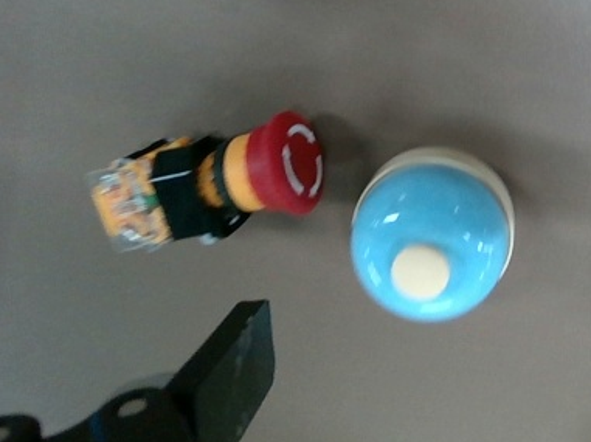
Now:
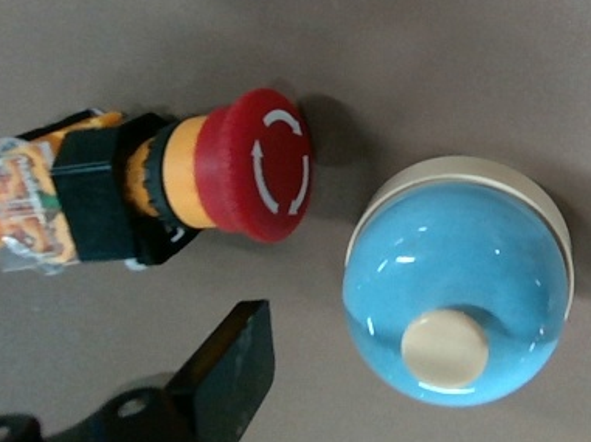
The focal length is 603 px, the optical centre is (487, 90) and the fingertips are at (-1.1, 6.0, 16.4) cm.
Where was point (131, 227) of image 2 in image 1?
[204, 213]
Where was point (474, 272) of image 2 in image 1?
[438, 223]
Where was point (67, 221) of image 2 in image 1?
[163, 212]
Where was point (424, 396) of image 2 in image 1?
[411, 310]
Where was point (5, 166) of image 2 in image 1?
[118, 179]
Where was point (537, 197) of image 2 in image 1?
[484, 171]
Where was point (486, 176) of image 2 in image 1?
[448, 158]
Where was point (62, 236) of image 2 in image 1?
[158, 224]
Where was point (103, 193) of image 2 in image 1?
[184, 191]
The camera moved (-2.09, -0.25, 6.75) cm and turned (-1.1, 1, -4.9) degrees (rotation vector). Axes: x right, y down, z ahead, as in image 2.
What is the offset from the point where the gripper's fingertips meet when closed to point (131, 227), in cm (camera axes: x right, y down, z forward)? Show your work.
Same point in image 1: (204, 213)
Lens distortion: small
With the camera's turn undone = (204, 213) rotated by (1.1, -1, 4.9) degrees = (183, 177)
Parallax in x = 183 - 131 = 52 px
Pixels from centre = 183 - 487 = -304 px
Depth = (focal length * move right - pixels from centre * move ahead) / parallax = (603 * (-2.09) - (-304) * 6.75) / 52 = (-1260.27 - (-2052)) / 52 = 791.73 / 52 = 15.2 cm
Right of the camera = (x - centre x) * depth / focal length = (131 - 487) * 15.2 / 603 = -9.0 cm
Down from the camera = (y - centre y) * depth / focal length = (227 - 90) * 15.2 / 603 = 3.5 cm
Offset = (right, down, depth) - fingertips = (-9.0, 3.5, 15.2) - (-1.1, 6.0, 16.4) = (-7.9, -2.5, -1.2) cm
Is that point where the fingertips would close? no
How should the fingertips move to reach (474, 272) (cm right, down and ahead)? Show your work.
Same point in image 1: (438, 223)
Lens distortion: small
With the camera's turn undone = (438, 223) rotated by (1.1, -1, 4.9) degrees = (417, 206)
Parallax in y = 206 - 272 = -66 px
Pixels from centre = 206 - 90 = 116 px
Depth = (focal length * move down - pixels from centre * move ahead) / parallax = (603 * (-0.25) - 116 * 6.75) / (-66) = (-150.75 - 783) / (-66) = -933.75 / (-66) = 14.1 cm
Right of the camera = (x - centre x) * depth / focal length = (474 - 487) * 14.1 / 603 = -0.3 cm
Down from the camera = (y - centre y) * depth / focal length = (272 - 90) * 14.1 / 603 = 4.3 cm
Offset = (right, down, depth) - fingertips = (-0.3, 4.3, 14.1) - (-1.1, 6.0, 16.4) = (0.8, -1.7, -2.3) cm
Is that point where the fingertips would close? no
